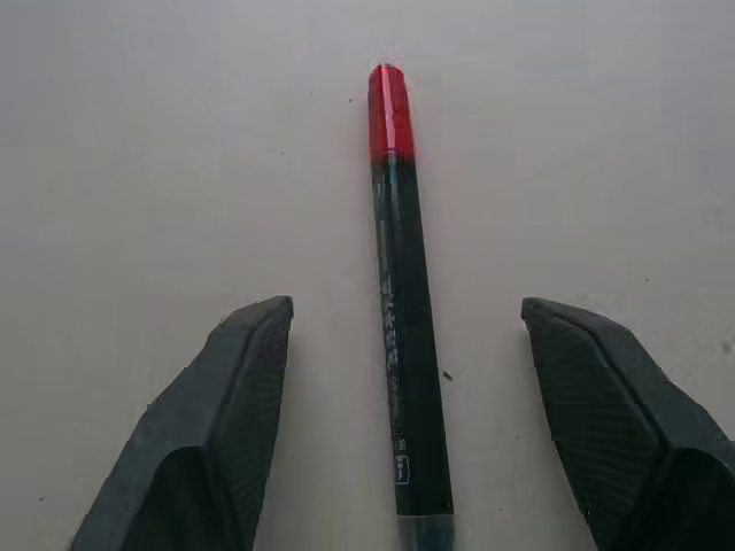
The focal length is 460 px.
**Question:** From this vantage point, how far off is the small red plastic cap near (388, 110)? No need to be exact.
**Answer:** approximately 116 mm

**Question:** Compared to the spot at (548, 463), how much farther from the lens is the spot at (447, 212)? No need to be exact.
**Answer:** approximately 25 mm

**Question:** Give the depth of the thin black-barrelled marker near (403, 333) relative to the camera. No need to be exact.
**Answer:** approximately 96 mm

**Question:** How far is the small red plastic cap near (388, 110) from the thin black-barrelled marker near (403, 333)? No need to be exact.
**Answer:** approximately 58 mm

**Question:** Depth to the spot at (318, 93), please. No need to be exact.
**Answer:** approximately 133 mm

**Question:** what's the real distance the spot at (414, 466) to the spot at (318, 93)
No need to be exact.
**Answer:** approximately 104 mm

